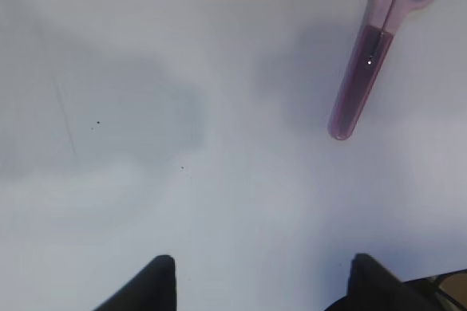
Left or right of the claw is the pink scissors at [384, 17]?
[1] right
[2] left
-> [1] right
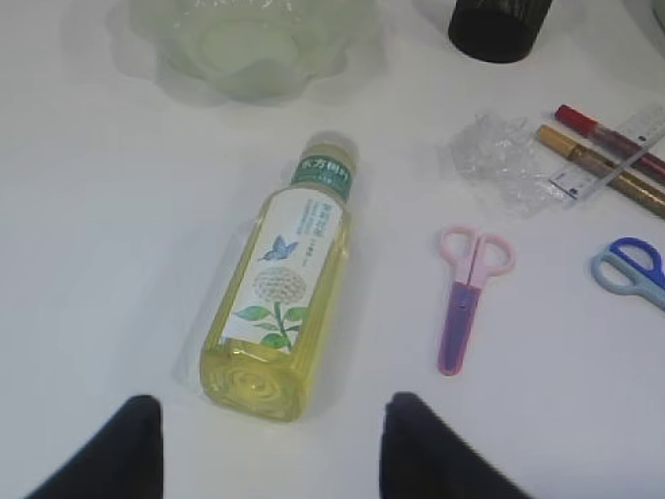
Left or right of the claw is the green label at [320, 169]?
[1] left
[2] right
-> [2] right
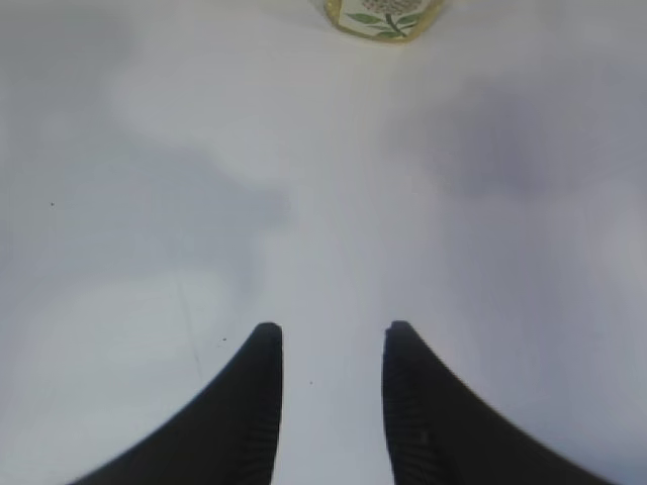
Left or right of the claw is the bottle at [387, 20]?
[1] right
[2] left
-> [1] right
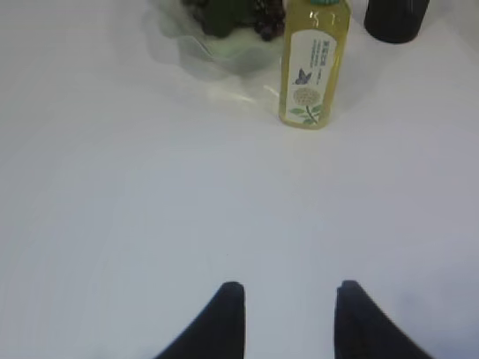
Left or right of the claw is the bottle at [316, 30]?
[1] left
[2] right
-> [2] right
